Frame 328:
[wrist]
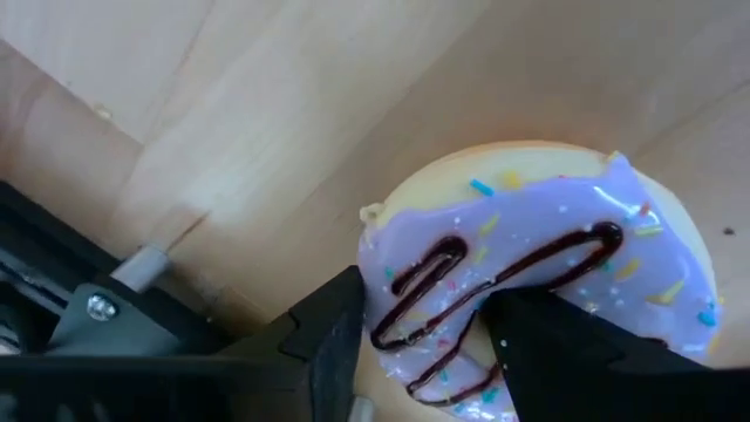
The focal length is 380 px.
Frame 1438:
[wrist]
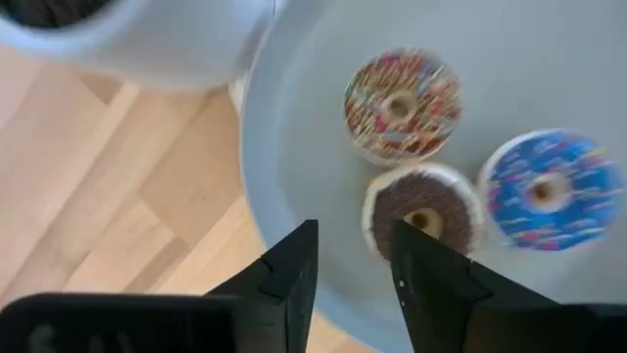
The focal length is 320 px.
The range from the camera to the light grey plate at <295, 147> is 15.6 cm.
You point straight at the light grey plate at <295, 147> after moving 2.1 cm left and 1.7 cm up.
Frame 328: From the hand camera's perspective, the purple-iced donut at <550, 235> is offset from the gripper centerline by 2.6 cm up.
